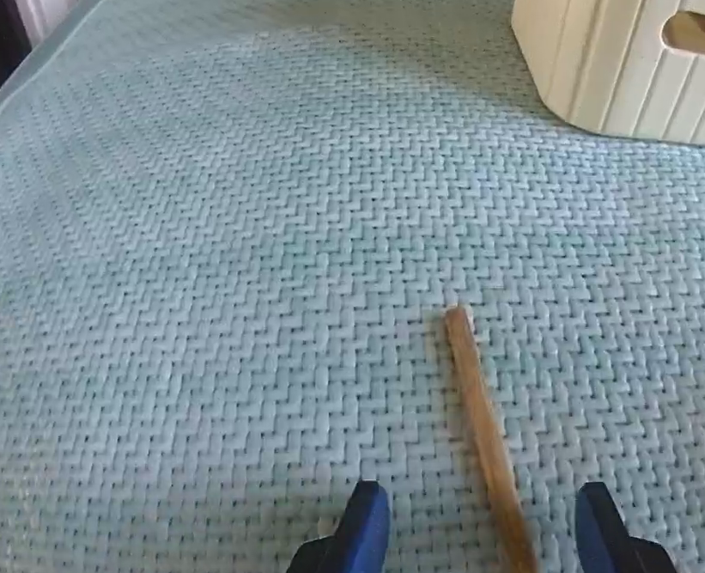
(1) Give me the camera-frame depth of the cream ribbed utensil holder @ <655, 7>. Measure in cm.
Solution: 15.2
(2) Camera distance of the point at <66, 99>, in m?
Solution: 0.275
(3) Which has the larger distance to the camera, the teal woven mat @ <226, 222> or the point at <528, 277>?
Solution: teal woven mat @ <226, 222>
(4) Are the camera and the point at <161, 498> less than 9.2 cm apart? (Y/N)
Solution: N
